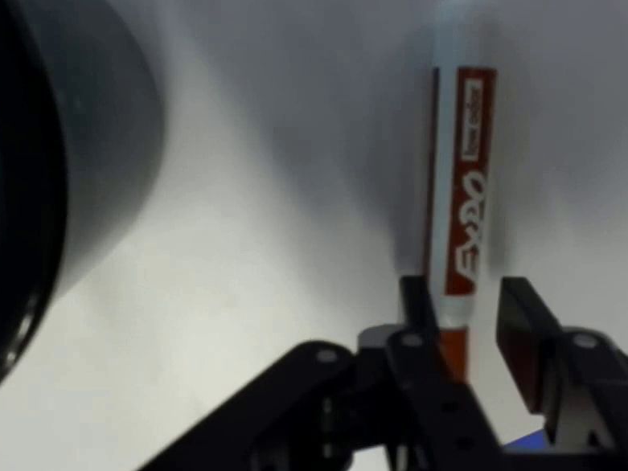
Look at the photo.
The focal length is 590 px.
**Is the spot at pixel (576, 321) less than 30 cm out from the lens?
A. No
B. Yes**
B. Yes

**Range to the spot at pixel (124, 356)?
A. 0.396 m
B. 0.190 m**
B. 0.190 m

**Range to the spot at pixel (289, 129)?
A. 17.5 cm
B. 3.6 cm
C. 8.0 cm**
A. 17.5 cm

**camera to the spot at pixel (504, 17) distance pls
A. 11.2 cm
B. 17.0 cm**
B. 17.0 cm

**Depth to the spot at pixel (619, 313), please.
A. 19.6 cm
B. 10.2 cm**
A. 19.6 cm

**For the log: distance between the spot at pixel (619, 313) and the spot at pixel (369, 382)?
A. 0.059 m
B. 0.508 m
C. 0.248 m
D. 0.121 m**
D. 0.121 m

